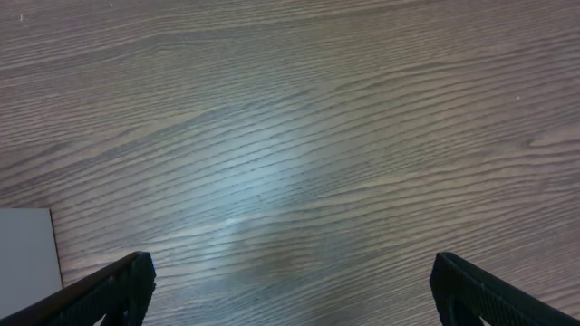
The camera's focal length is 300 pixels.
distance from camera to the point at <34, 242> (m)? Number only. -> 0.258
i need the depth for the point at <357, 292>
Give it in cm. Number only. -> 30.2
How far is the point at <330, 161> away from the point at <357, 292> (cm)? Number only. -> 13.9
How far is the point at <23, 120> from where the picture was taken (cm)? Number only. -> 30.2
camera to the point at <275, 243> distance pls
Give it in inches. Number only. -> 11.9
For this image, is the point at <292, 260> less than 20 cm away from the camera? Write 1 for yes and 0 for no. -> 0
